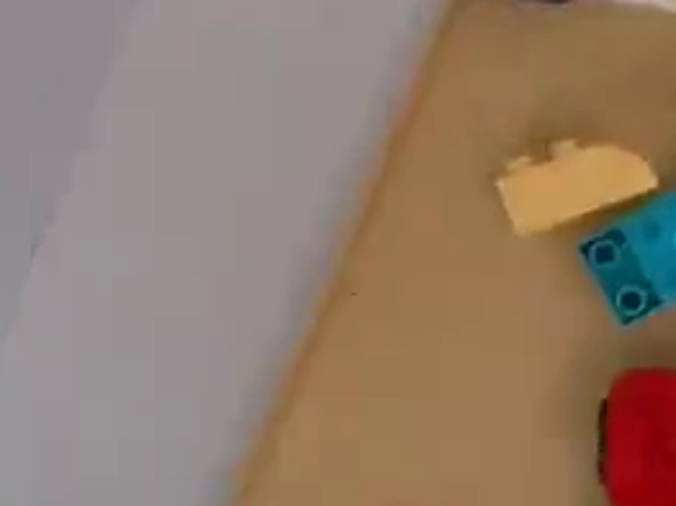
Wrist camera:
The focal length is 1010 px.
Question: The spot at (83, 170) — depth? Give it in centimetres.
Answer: roughly 40.8 centimetres

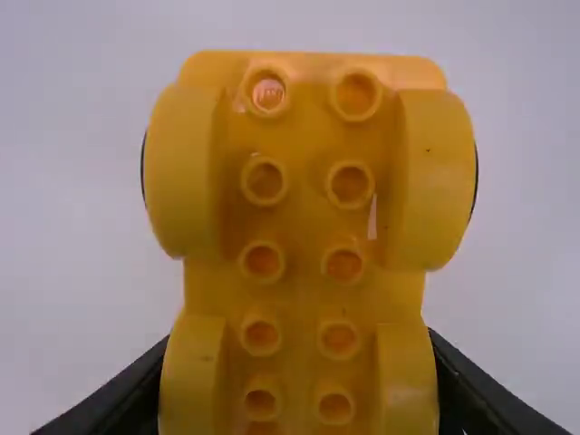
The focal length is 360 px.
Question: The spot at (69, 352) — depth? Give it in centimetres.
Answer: roughly 24.3 centimetres

